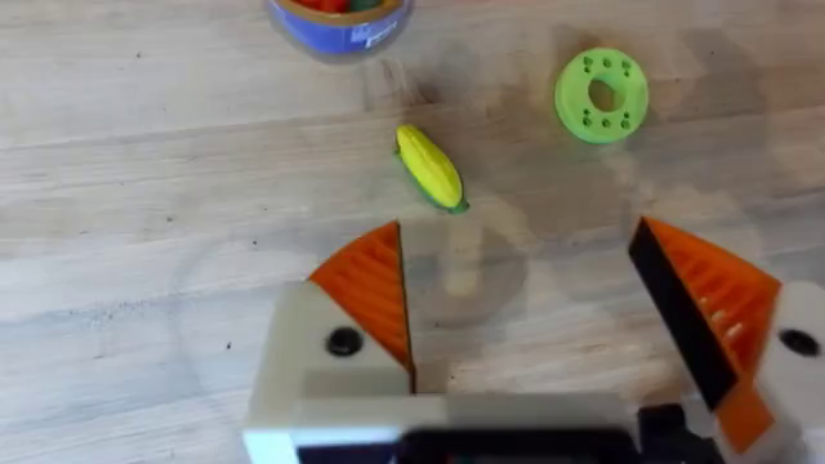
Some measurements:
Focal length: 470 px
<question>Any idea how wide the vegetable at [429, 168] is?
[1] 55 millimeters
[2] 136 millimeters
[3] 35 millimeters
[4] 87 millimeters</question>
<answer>[3]</answer>
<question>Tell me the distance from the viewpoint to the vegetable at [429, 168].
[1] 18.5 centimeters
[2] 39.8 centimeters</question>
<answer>[2]</answer>
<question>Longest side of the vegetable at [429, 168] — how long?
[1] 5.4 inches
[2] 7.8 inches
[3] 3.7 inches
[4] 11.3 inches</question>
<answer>[3]</answer>
